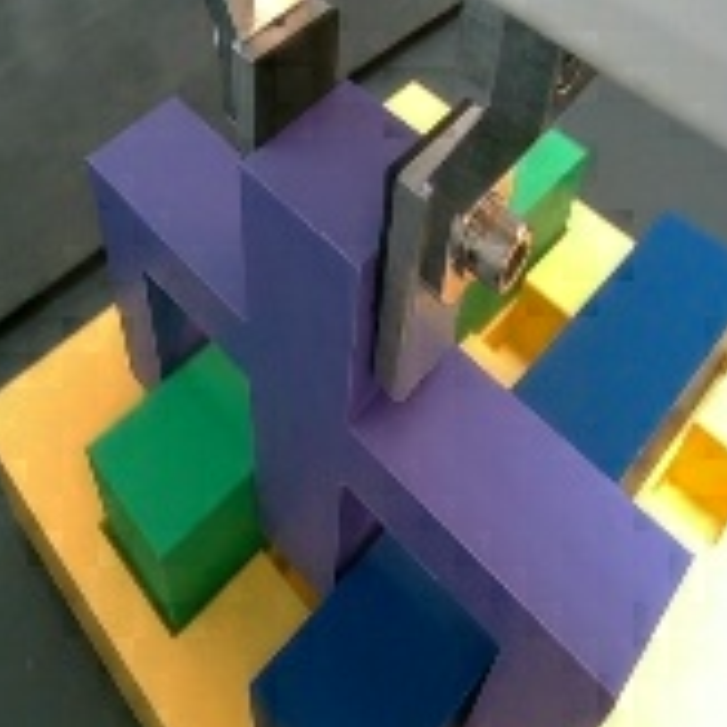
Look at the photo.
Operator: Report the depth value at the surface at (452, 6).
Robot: 49.0 centimeters
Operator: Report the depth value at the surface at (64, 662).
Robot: 23.8 centimeters
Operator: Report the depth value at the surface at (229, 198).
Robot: 17.8 centimeters
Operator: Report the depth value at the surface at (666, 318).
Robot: 23.5 centimeters
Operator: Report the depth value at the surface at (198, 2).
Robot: 37.5 centimeters
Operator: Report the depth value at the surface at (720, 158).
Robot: 42.9 centimeters
